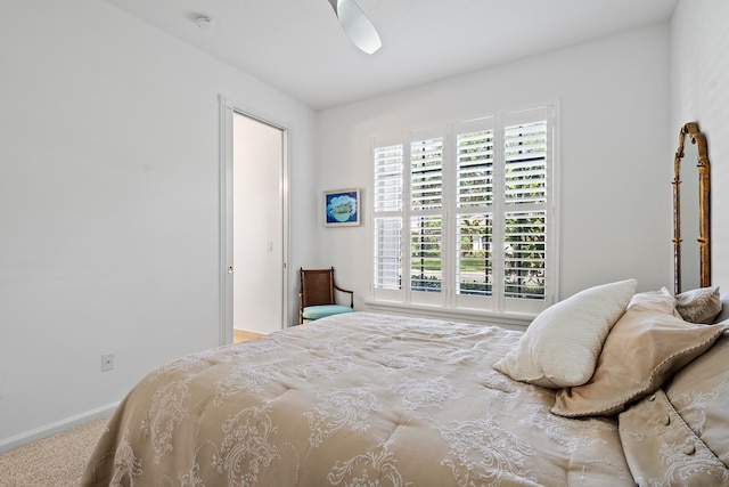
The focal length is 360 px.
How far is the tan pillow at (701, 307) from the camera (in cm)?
120.1
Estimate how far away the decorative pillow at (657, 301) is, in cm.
125.6
